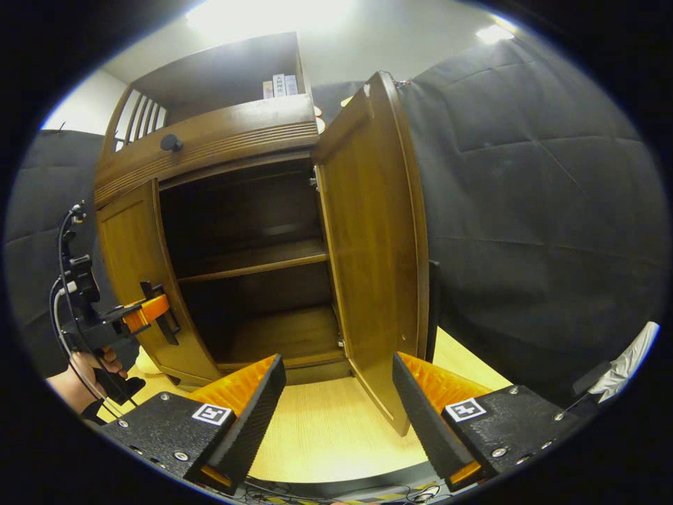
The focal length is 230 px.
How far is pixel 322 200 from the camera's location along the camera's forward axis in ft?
1.221

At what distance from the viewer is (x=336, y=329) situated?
0.571 meters

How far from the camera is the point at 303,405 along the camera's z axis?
1.325 feet

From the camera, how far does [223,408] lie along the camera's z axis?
0.205ft

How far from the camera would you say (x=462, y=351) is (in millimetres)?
474

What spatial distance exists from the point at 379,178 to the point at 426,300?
4.26 inches

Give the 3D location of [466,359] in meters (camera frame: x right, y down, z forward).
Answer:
(0.331, 0.305, 0.439)

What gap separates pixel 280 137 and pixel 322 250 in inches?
10.76

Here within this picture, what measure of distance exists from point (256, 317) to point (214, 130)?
64.6 cm

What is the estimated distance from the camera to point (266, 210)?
681mm

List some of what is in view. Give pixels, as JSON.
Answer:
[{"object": "light wooden floor", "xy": [321, 442]}, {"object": "white cloth", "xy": [622, 358]}]

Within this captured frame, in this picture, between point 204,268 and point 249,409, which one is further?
point 204,268

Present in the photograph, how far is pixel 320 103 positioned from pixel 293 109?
2.645ft

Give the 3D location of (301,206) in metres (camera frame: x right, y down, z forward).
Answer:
(-0.110, -0.166, 0.696)

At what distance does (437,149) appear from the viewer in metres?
0.825

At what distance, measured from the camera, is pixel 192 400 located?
0.203 feet

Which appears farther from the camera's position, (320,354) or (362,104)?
(320,354)

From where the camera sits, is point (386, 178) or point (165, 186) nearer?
point (386, 178)
